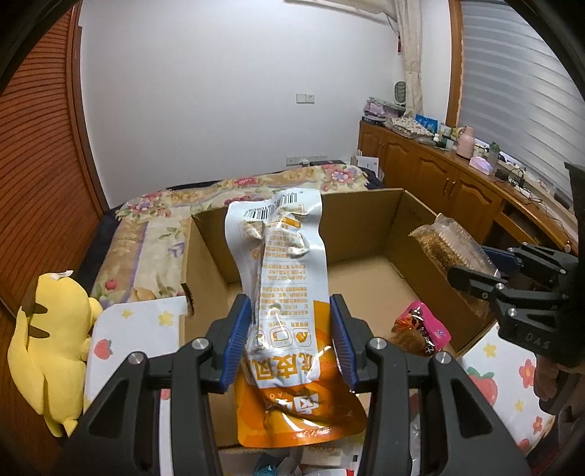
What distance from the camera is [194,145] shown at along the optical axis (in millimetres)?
1644

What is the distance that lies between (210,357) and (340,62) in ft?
7.366

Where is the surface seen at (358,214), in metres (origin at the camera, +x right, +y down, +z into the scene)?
(0.096, -0.041, 0.311)

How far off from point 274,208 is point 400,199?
25.4 cm

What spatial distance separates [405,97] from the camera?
5.352 feet

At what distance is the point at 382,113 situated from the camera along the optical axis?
1.649 m

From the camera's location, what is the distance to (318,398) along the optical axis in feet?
0.276

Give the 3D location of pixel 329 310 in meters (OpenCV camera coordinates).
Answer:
(0.021, 0.036, 0.114)

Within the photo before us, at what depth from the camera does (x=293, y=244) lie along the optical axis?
122mm

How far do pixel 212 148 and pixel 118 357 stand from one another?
184.7 cm

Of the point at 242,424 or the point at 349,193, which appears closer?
the point at 242,424

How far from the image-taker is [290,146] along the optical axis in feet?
6.356

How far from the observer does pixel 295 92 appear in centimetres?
162.0

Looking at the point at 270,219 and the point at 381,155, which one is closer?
the point at 270,219

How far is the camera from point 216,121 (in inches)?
62.20

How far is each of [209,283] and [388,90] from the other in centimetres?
248.1

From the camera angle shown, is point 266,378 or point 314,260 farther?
point 314,260
